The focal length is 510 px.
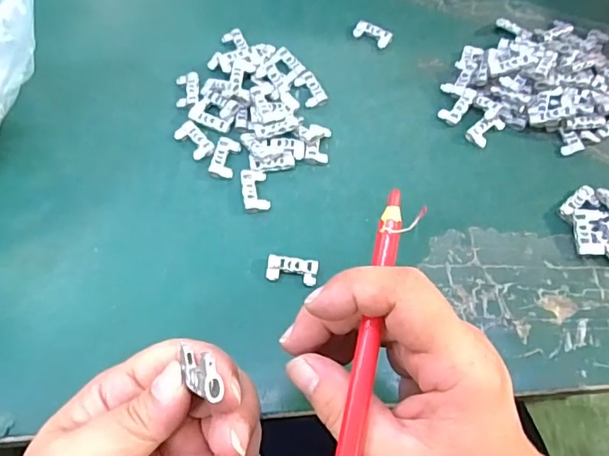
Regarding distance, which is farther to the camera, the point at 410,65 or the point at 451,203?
the point at 410,65

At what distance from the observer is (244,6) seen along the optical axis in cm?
42.9

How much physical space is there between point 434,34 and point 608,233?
208mm

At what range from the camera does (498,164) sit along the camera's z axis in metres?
0.361

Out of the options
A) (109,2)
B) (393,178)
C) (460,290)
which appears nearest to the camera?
(460,290)

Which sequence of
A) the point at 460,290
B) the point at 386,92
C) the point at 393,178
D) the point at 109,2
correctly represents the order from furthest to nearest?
the point at 109,2, the point at 386,92, the point at 393,178, the point at 460,290

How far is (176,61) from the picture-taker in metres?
0.397

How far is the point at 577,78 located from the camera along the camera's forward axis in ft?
1.235

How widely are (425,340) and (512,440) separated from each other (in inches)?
1.86

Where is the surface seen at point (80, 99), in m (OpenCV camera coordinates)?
(-0.164, -0.094, 0.377)

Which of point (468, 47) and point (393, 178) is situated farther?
point (468, 47)

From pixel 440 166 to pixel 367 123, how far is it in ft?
0.199

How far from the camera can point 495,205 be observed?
34.3cm

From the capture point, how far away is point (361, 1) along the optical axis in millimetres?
439

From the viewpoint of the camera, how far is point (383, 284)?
179 millimetres

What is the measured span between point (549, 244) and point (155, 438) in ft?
0.861

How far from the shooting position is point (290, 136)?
35.8 centimetres

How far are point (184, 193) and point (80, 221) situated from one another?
6.7 cm

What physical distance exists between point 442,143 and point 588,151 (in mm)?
106

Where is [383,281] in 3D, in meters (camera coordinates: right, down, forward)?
(0.028, 0.019, 0.180)

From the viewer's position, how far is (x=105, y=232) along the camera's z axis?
0.324 metres

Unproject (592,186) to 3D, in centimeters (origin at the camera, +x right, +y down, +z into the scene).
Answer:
(19.5, -2.9, 34.9)

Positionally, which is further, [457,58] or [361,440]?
[457,58]
